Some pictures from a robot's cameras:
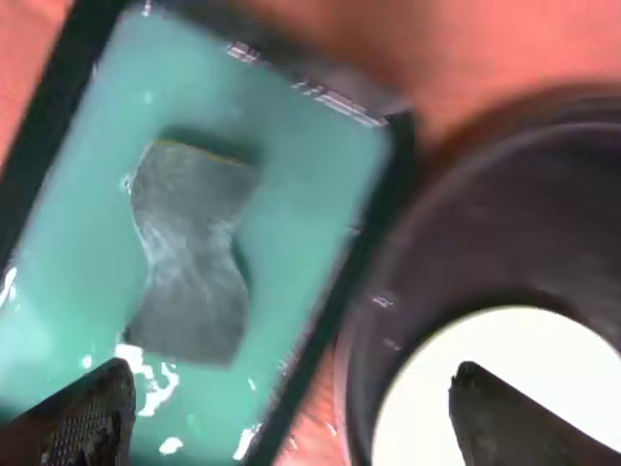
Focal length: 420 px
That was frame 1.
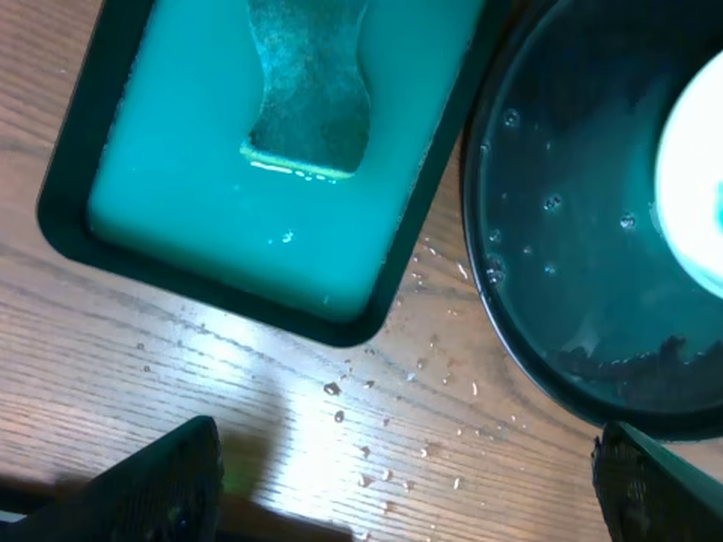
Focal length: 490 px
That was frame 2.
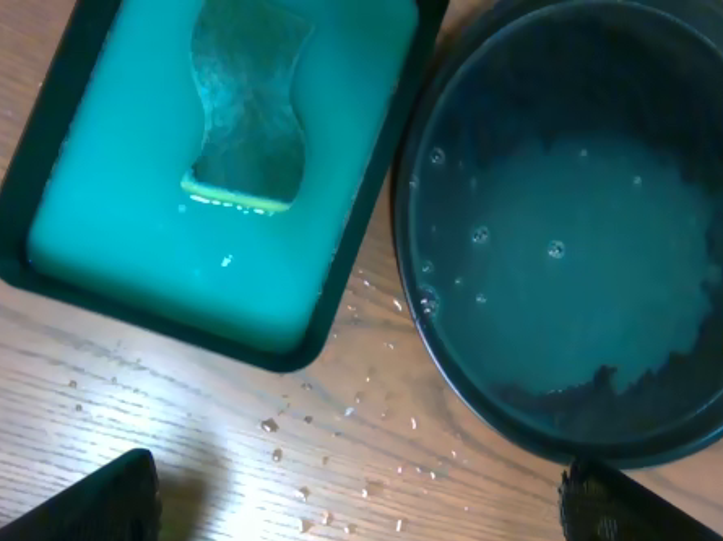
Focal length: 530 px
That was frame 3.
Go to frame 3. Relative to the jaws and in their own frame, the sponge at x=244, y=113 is 0.07 m left, 0.03 m up and 0.25 m forward.
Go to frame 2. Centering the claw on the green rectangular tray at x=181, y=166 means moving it 0.13 m left and 0.00 m up.
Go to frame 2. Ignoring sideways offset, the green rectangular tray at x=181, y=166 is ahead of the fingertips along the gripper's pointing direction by 0.21 m.
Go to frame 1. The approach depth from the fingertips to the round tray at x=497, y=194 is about 0.19 m.
